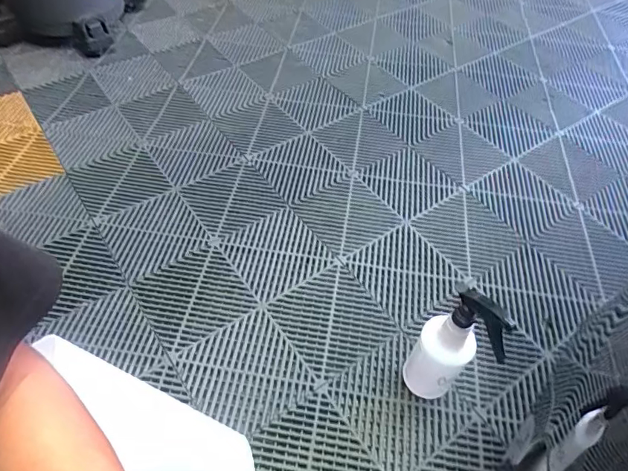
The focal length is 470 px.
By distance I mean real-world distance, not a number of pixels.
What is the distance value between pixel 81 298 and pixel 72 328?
0.199ft

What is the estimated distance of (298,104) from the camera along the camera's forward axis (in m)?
1.353

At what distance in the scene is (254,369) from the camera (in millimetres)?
854

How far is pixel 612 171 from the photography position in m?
1.247

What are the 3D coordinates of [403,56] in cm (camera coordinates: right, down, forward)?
(28.8, -57.5, 150.9)

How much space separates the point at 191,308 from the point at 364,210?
0.453 metres

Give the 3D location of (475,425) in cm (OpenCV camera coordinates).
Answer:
(27.5, 32.5, 81.4)

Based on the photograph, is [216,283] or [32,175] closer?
[216,283]

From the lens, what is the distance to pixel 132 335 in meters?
0.877

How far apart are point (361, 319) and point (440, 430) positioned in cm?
23.9

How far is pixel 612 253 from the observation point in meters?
1.076

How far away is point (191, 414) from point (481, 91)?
1198 mm

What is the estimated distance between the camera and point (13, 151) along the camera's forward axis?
3.891 ft

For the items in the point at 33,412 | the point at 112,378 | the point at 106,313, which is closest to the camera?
the point at 33,412

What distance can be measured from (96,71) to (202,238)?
2.449ft

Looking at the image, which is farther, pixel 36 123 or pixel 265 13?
pixel 265 13

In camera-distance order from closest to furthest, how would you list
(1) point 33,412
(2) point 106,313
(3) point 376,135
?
(1) point 33,412 → (2) point 106,313 → (3) point 376,135

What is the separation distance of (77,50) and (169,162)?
61.8 centimetres

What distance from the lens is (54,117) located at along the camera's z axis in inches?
49.39

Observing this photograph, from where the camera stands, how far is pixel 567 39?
1.666 m

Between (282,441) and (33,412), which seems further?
(282,441)

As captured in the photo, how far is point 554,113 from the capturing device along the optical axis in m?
1.367

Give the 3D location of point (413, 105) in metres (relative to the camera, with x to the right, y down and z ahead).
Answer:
(0.290, -0.381, 1.375)
